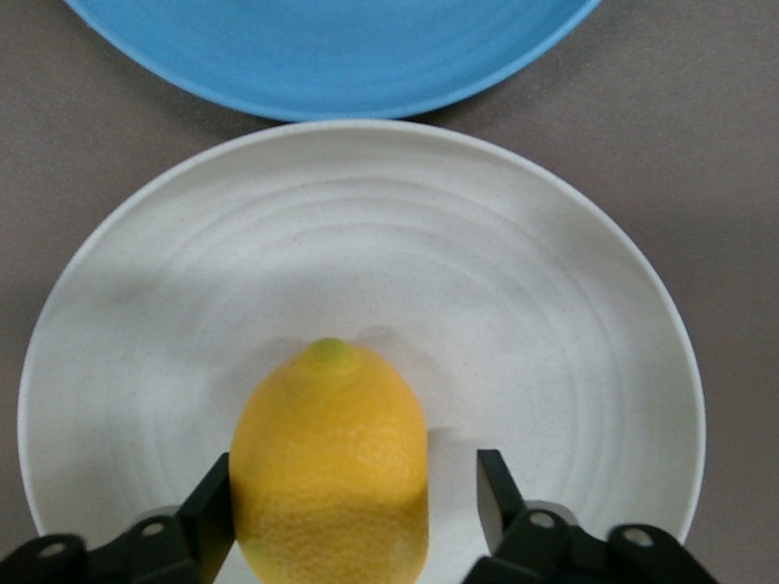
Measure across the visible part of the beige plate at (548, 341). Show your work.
Physical span ≈ 20.2 cm
Edges: (42, 312), (700, 385)
Span in the image = √((700 − 42)² + (385 − 312)²) = 662 px
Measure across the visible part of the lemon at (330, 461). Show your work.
Physical span ≈ 5.8 cm
Edges: (229, 461), (427, 461)
Span in the image = 427 − 229 = 198 px
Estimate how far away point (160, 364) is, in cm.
16.5
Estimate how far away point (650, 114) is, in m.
0.162
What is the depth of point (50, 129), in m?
0.161
